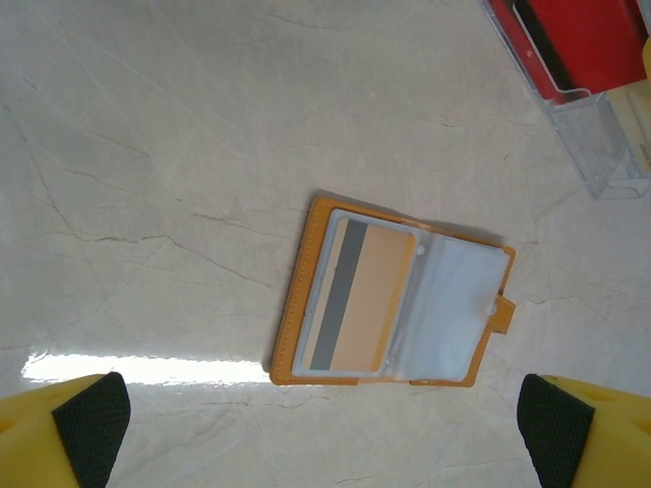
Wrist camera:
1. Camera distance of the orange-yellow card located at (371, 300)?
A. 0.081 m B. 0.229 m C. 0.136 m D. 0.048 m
B
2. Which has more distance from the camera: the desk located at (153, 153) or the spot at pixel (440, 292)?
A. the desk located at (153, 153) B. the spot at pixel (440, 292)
B
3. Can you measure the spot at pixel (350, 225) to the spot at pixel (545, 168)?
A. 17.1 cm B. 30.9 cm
A
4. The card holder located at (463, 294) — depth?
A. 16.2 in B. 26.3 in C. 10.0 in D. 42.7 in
C
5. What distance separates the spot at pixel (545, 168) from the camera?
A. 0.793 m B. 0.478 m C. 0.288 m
C
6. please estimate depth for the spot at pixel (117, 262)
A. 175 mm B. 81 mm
A
